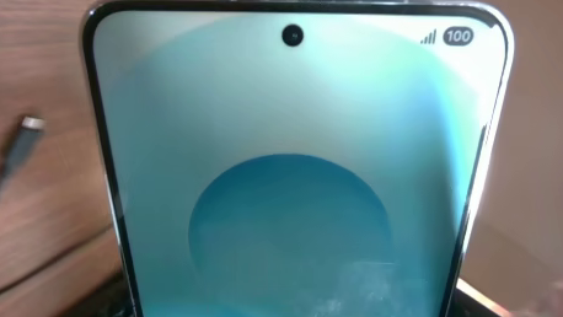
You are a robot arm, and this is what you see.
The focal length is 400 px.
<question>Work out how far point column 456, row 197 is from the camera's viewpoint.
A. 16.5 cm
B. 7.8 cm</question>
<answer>B</answer>
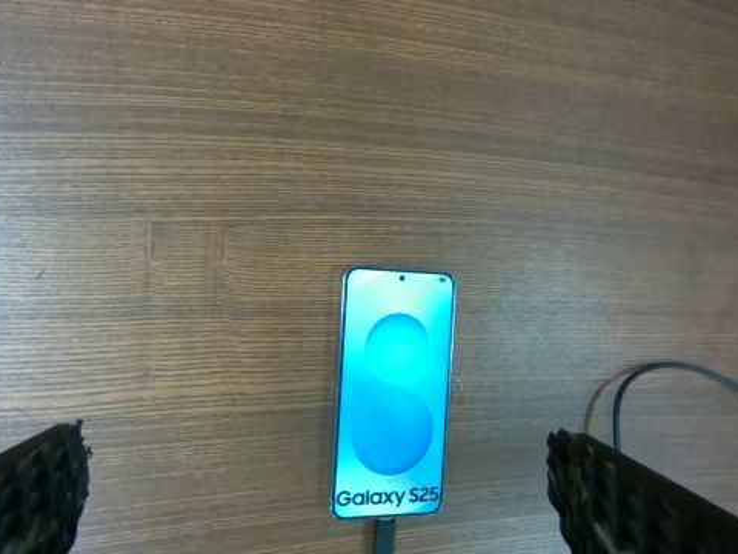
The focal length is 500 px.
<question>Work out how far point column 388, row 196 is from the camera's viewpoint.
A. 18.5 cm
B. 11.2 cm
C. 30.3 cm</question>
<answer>C</answer>
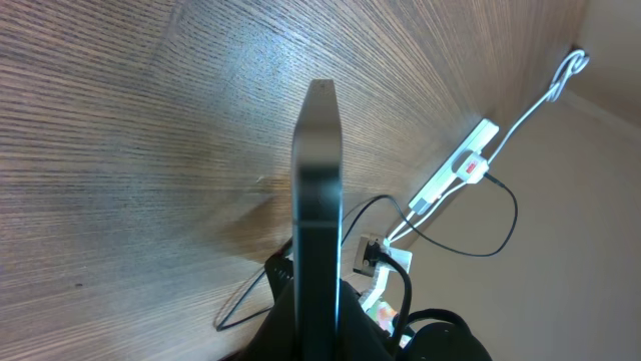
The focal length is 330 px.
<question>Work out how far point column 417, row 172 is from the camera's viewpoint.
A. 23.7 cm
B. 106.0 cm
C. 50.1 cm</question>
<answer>C</answer>
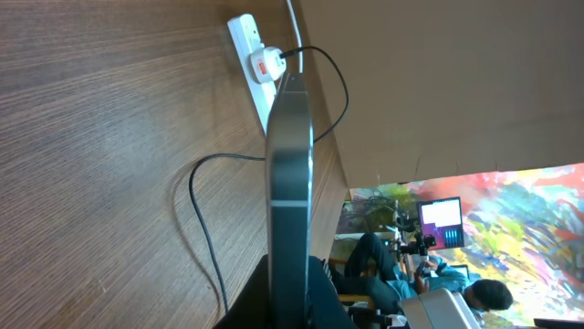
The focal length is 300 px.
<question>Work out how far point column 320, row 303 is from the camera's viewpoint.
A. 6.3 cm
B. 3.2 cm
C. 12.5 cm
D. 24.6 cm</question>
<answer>A</answer>
